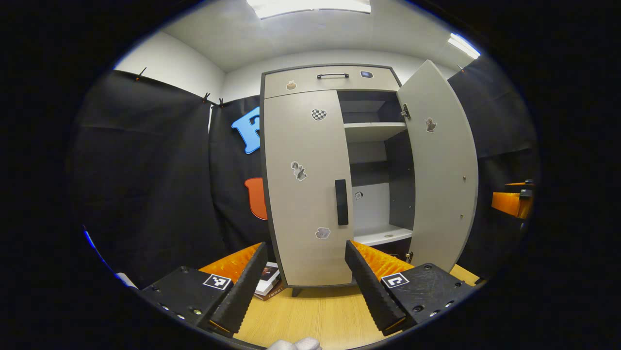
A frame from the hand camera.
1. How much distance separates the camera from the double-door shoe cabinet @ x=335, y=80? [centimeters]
45
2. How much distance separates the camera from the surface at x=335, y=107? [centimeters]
45
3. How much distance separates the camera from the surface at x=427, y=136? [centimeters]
36
